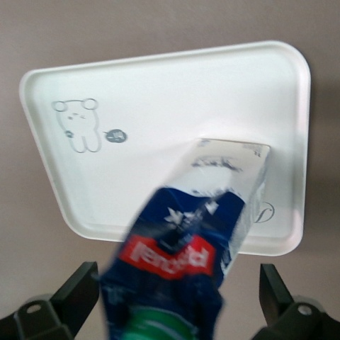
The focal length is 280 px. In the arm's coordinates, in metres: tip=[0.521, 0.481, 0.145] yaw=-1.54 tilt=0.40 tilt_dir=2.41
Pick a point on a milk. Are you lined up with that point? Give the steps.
Milk: at (191, 234)
Going straight down, the gripper lands at: (226, 175)
Offset right in the picture ≈ 0.010 m (as if seen from straight overhead; perspective puts the point's pixel left of the landing spot)
Offset up in the picture ≈ 0.037 m (as if seen from straight overhead; perspective puts the point's pixel below the landing spot)
Picture right, in the arm's axes = (cos(yaw), sin(yaw)) = (cos(-1.54), sin(-1.54)) = (0.031, -1.000)
Picture up, in the arm's axes = (-sin(yaw), cos(yaw)) = (1.000, 0.031)
Move = offset right × picture right + offset up × picture up = 0.010 × (0.031, -1.000) + 0.037 × (1.000, 0.031) = (0.037, -0.009) m
Goal = tip + move = (0.521, 0.481) + (0.037, -0.009) = (0.558, 0.472) m
Length of the move = √(0.037² + (-0.009)²) = 0.038 m
Lined up (within 0.02 m)? 0.038 ≥ 0.02, so no
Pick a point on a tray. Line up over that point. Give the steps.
Tray: at (184, 106)
Going straight down, the gripper lands at: (226, 175)
Offset right in the picture ≈ -0.044 m
Offset up in the picture ≈ 0.071 m
Picture right, in the arm's axes = (cos(yaw), sin(yaw)) = (cos(-1.54), sin(-1.54)) = (0.031, -1.000)
Picture up, in the arm's axes = (-sin(yaw), cos(yaw)) = (1.000, 0.031)
Move = offset right × picture right + offset up × picture up = -0.044 × (0.031, -1.000) + 0.071 × (1.000, 0.031) = (0.070, 0.046) m
Goal = tip + move = (0.521, 0.481) + (0.070, 0.046) = (0.591, 0.527) m
Length of the move = √(0.070² + 0.046²) = 0.084 m
Already lined up (within 0.02 m)? 0.084 ≥ 0.02, so no
